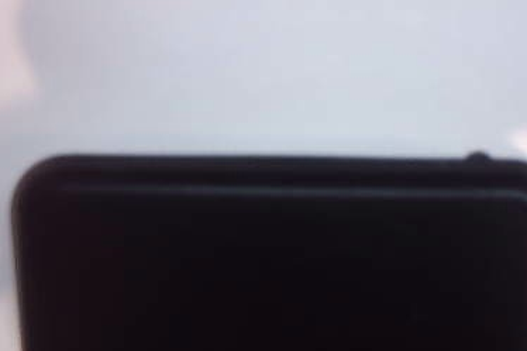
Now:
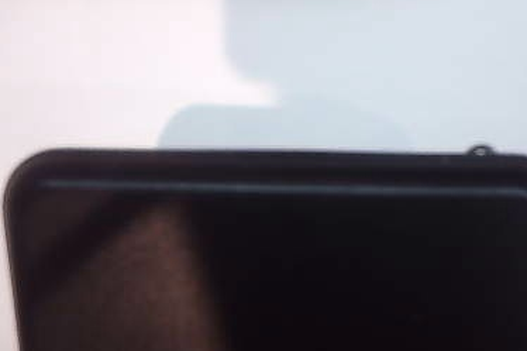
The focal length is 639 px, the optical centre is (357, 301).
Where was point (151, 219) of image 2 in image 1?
moved
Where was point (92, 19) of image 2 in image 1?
out of view
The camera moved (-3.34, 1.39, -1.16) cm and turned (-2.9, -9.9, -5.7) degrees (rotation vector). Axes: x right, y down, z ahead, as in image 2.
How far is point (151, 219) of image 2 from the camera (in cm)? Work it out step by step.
Match in image 1: it moved, so can't triangulate
Depth by eye ~ 7.5 cm
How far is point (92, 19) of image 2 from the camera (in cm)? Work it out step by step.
Match in image 1: out of view, so can't triangulate
Depth by eye ~ 11.6 cm
